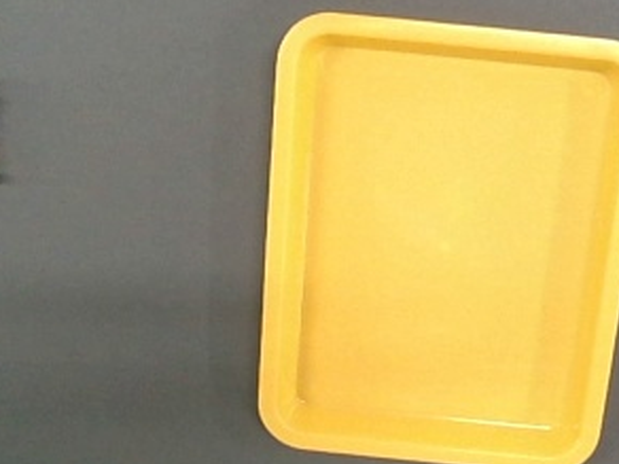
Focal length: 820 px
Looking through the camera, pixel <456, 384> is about 0.647m away.
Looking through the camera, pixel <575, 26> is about 0.572m away.
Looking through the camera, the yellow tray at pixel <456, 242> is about 0.620m away.
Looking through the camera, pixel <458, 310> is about 0.632m away.
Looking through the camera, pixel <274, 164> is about 0.603m away.
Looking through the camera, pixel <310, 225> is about 0.632m away.
